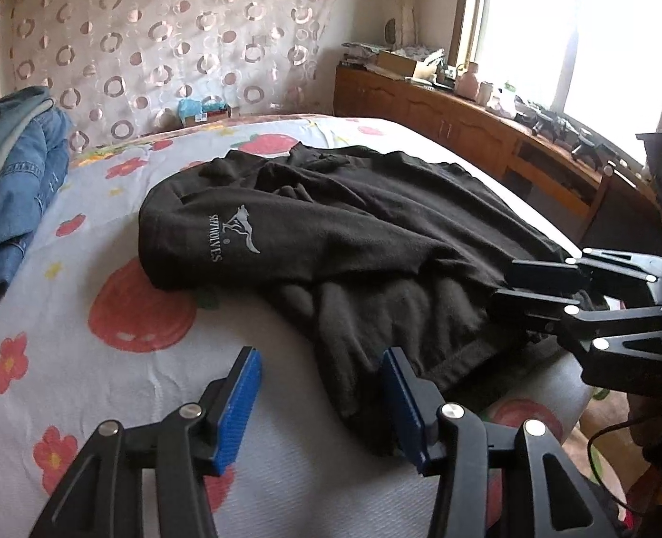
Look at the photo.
Pixel (374, 104) is how far from the camera (metres)? Number only.

1.692

Pixel (195, 299) is how far from the camera (metres)? Number only.

0.146

Pixel (127, 84) is how far from the camera (metres)? Number only.

1.219

Pixel (393, 470) is how far from the camera (metres)? Number only.

0.093

Pixel (319, 324) is how far from the camera (metres)? Number only.

0.130

